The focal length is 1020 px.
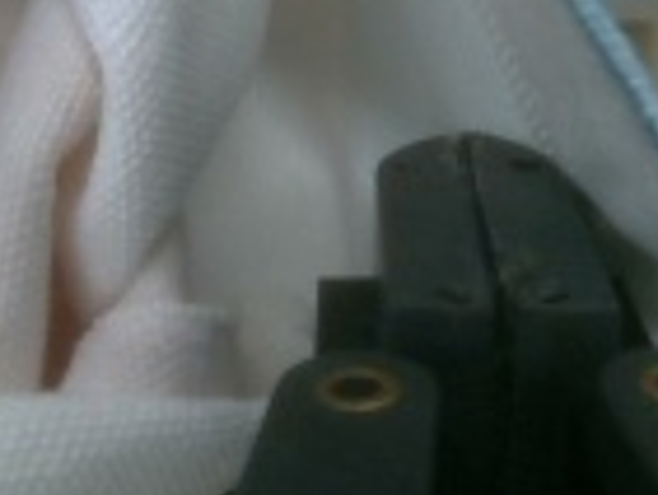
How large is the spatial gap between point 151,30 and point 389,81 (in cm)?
3.1

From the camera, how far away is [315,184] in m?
0.118

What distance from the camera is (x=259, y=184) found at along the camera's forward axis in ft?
0.388

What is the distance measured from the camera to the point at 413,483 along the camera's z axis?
62mm

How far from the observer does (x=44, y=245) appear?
106 mm

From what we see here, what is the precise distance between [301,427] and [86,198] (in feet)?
0.150

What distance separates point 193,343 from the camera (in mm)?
109

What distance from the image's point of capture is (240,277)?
0.378ft

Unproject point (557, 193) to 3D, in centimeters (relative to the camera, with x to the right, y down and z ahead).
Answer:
(2.1, -0.5, 9.1)

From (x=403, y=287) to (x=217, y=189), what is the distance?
4.5 cm

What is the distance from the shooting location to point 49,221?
0.346 feet

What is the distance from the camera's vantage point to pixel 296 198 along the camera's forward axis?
0.118m

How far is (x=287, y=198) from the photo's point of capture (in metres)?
0.118

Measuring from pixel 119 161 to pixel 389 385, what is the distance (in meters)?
0.041

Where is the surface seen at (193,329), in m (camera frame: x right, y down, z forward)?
(-0.014, 0.008, 0.109)

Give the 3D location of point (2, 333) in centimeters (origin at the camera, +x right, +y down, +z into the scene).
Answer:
(-3.3, 0.9, 10.6)

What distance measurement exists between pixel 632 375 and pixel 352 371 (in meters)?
0.020
